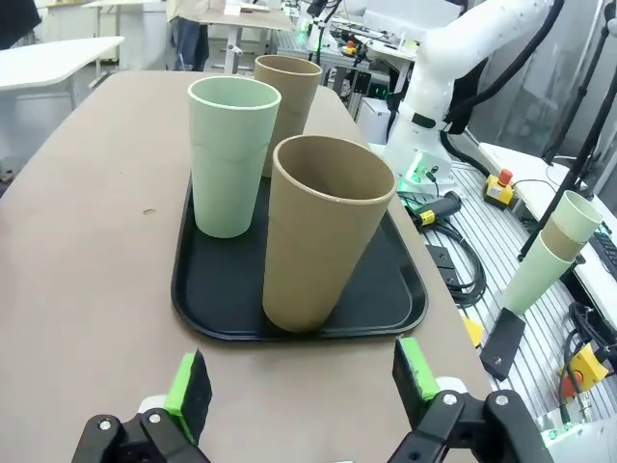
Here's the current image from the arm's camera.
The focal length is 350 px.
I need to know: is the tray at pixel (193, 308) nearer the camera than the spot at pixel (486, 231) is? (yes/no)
yes
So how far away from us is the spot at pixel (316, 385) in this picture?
It's roughly 27.4 cm from the lens.
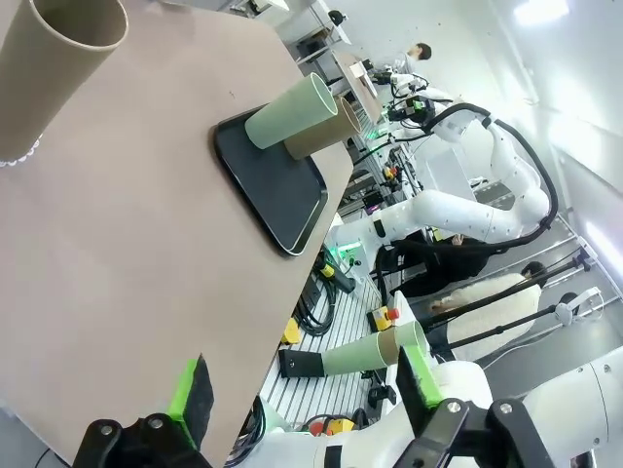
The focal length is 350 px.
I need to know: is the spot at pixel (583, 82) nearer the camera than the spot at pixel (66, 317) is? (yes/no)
no
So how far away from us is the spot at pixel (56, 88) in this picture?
It's roughly 18.1 cm from the lens.
